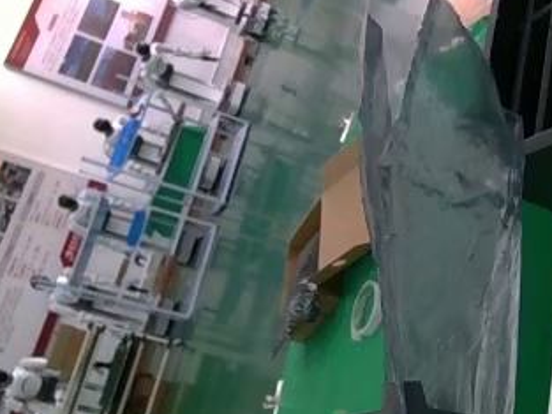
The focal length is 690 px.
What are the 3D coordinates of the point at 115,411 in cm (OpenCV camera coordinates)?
(-138.6, 179.1, 651.5)

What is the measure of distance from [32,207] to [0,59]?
162.2cm

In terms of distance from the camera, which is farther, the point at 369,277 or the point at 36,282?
the point at 36,282

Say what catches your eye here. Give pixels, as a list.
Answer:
- bag (443, 210)

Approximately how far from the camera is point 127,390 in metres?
6.54

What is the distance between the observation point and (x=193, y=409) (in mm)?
5636

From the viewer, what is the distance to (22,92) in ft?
25.29

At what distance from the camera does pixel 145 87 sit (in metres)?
7.20

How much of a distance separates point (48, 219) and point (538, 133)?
24.776 feet

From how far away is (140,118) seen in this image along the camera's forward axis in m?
6.60

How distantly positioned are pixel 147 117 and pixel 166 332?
2.15 m

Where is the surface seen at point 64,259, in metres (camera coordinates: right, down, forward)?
(-2.159, 0.529, 7.609)

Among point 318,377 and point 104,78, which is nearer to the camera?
point 318,377

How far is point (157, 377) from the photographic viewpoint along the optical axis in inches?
263.08

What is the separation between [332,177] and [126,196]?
19.510 ft

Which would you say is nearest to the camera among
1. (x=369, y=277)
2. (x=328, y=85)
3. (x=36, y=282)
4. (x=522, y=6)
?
(x=522, y=6)

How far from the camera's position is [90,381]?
658.6 centimetres

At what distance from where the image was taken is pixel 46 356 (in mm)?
7110
